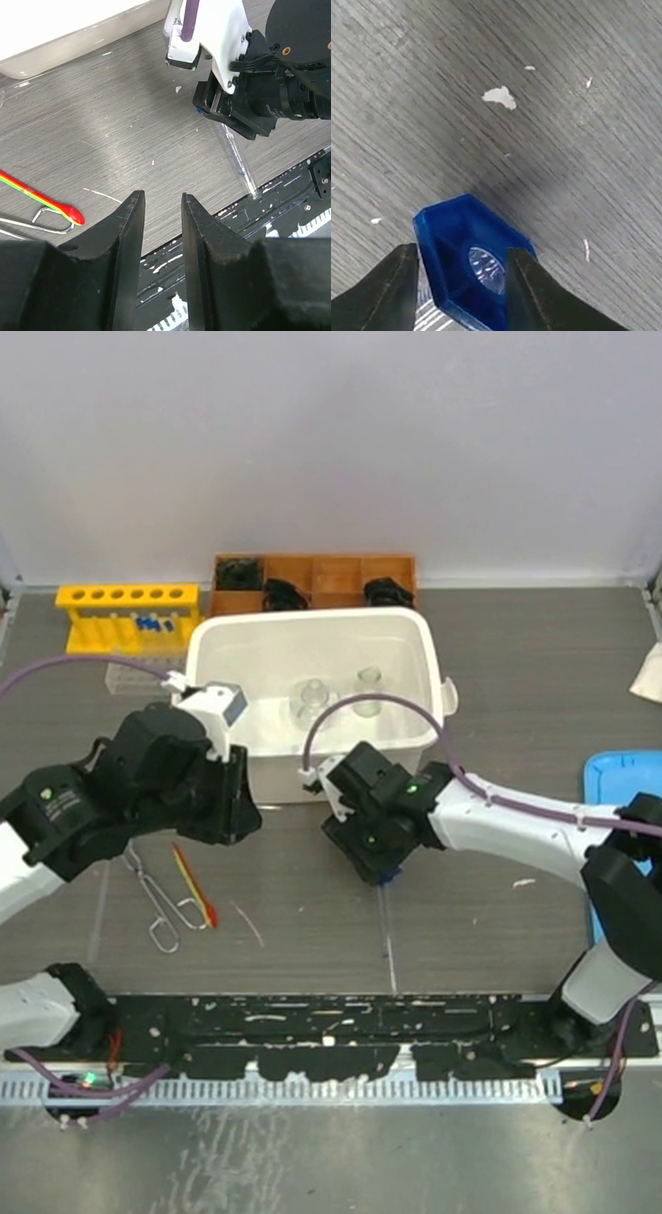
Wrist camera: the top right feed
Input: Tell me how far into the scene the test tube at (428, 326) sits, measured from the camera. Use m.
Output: 0.200 m.
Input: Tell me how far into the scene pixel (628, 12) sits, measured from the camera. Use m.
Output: 0.150 m.
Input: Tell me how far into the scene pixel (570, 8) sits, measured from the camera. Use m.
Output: 0.150 m.
